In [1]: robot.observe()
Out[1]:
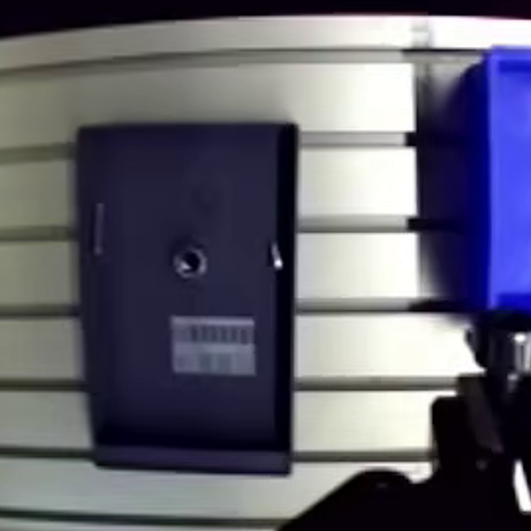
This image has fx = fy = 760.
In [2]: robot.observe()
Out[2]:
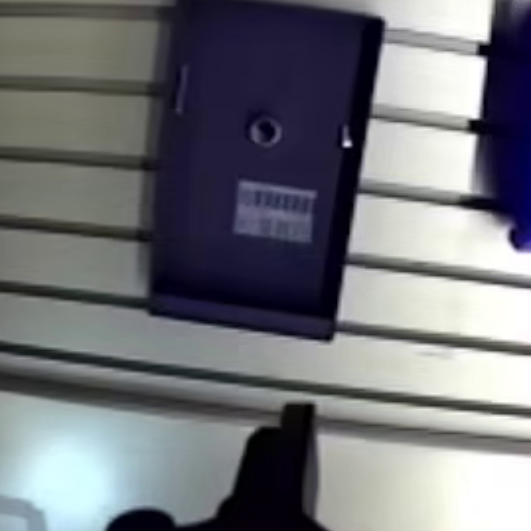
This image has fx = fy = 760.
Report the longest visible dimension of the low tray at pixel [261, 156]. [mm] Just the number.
209
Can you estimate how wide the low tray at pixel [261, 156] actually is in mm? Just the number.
130
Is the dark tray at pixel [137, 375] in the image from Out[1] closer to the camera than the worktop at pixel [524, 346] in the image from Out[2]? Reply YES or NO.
YES.
